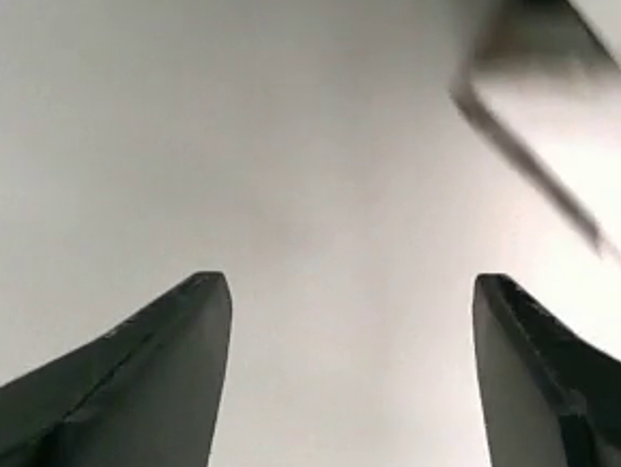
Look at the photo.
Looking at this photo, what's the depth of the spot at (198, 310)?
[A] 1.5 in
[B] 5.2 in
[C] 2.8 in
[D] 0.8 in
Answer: B
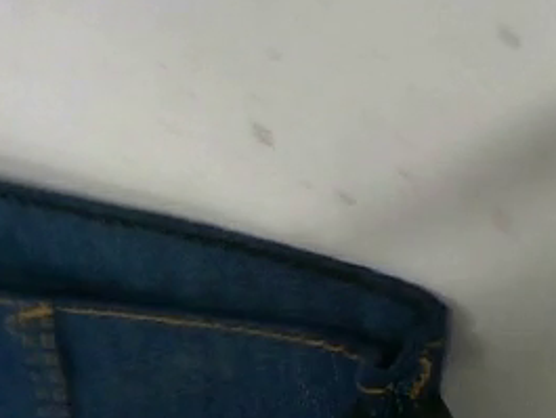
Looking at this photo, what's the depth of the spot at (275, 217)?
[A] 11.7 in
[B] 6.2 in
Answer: B
